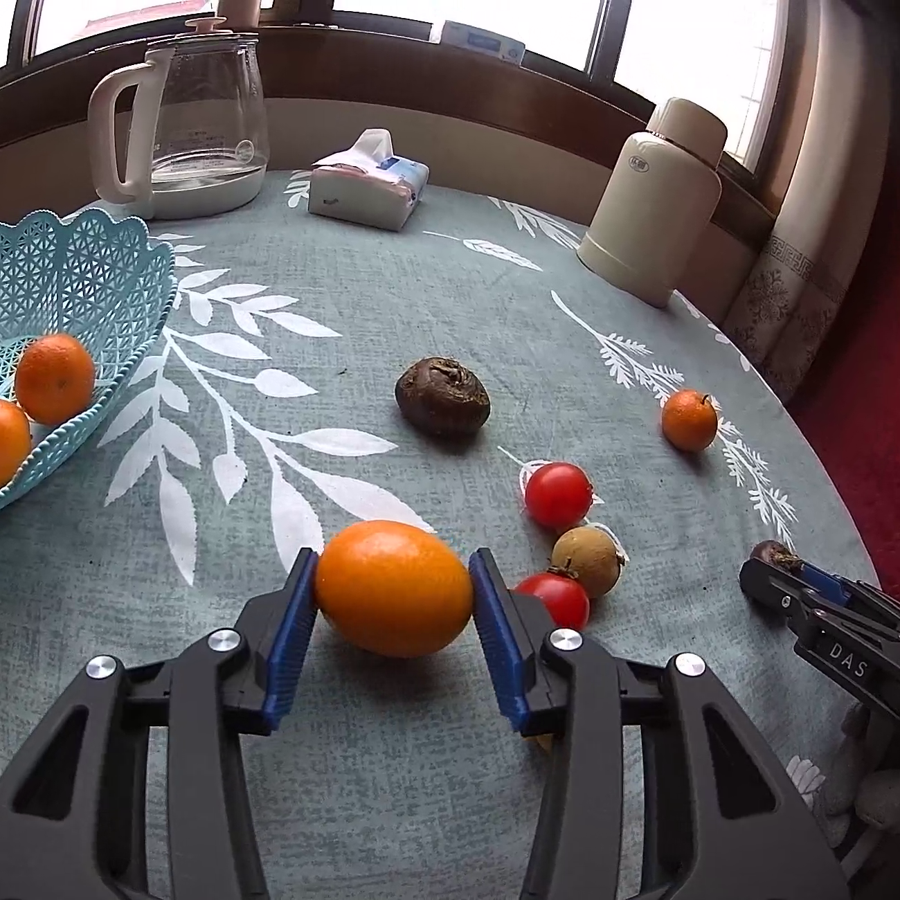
Query: In this image, which is closer: the tissue pack @ column 367, row 185 or the light blue lattice basket?
Result: light blue lattice basket
Query: Q: distance between the light blue lattice basket @ column 128, row 282 and the tissue pack @ column 367, row 185 in metres?
Result: 0.232
Query: What would you say the width of the dark brown fruit @ column 439, row 395 is in metres?
Result: 0.040
